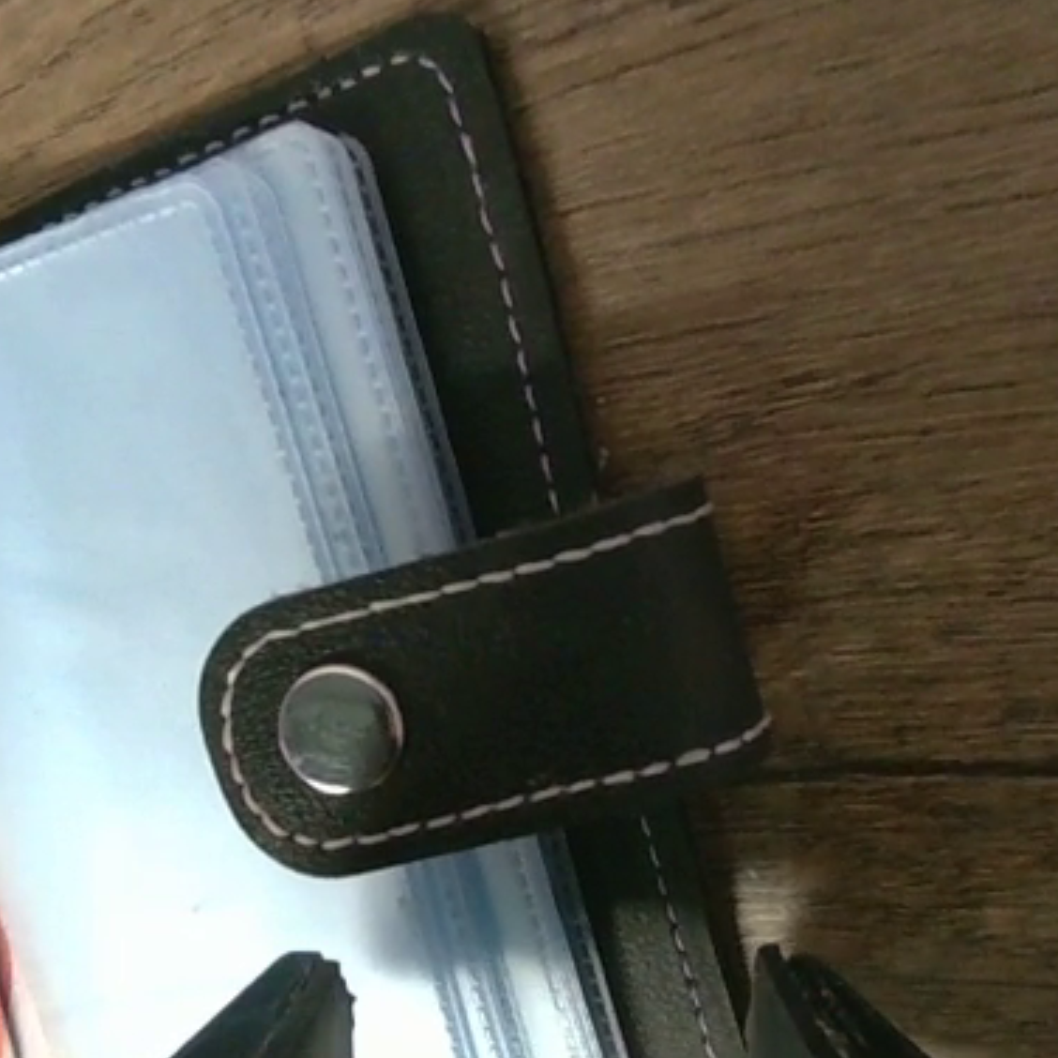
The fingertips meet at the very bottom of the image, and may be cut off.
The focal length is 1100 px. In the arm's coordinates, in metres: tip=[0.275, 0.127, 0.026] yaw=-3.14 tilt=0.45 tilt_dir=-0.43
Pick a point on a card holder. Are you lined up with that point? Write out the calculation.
Card holder: pixel (409, 91)
Spot straight below the gripper: (569, 995)
Offset right in the picture ≈ -0.016 m
Offset up in the picture ≈ 0.077 m
Picture right, in the arm's axes = (cos(yaw), sin(yaw)) = (cos(-3.14), sin(-3.14)) = (-1.000, -0.002)
Picture up, in the arm's axes = (-sin(yaw), cos(yaw)) = (0.002, -1.000)
Move = offset right × picture right + offset up × picture up = -0.016 × (-1.000, -0.002) + 0.077 × (0.002, -1.000) = (0.016, -0.077) m
New position = tip + move = (0.275, 0.127) + (0.016, -0.077) = (0.291, 0.050) m
Length of the move = √(0.016² + (-0.077)²) = 0.079 m
Lined up (within 0.02 m)? 0.079 ≥ 0.02, so no
